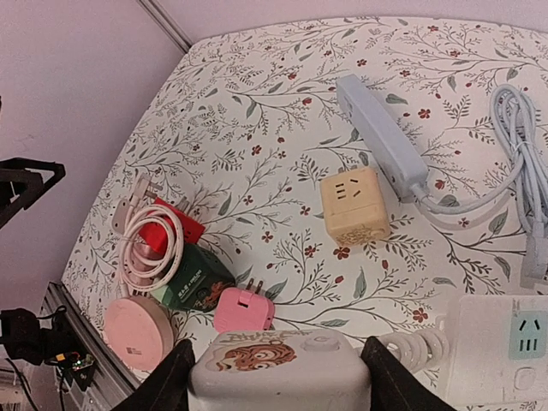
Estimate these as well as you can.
Need depth of the white socket block @ column 278, row 368 from the camera. Use meters. Return JSON.
=> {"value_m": 0.077}
Is point column 464, row 364 less than 0.34 m from the camera? Return JSON.
=> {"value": true}
What's the front-to-back distance from point column 37, row 177 to point column 159, row 263, relative to the camera (meters)? Return JSON.
=> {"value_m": 0.125}
Order point column 98, row 314 and point column 100, row 102 by distance to the camera: which is closest? Return JSON.
=> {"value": "point column 98, row 314"}
depth from camera for point column 101, row 385
Use meters. Return JSON.
=> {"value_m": 0.362}
what depth is point column 92, row 266 at
Use meters. Return JSON.
=> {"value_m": 0.491}
